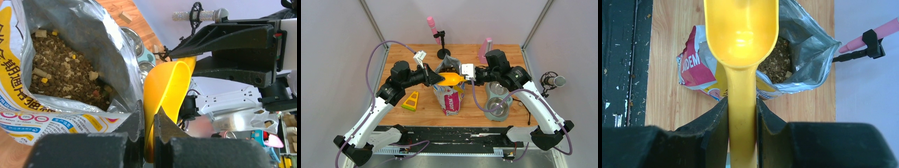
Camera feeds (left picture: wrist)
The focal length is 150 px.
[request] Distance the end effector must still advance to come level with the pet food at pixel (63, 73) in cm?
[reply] 11.1 centimeters forward.
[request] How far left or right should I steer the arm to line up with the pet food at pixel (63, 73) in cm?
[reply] Close to 16.2 centimeters to the left.
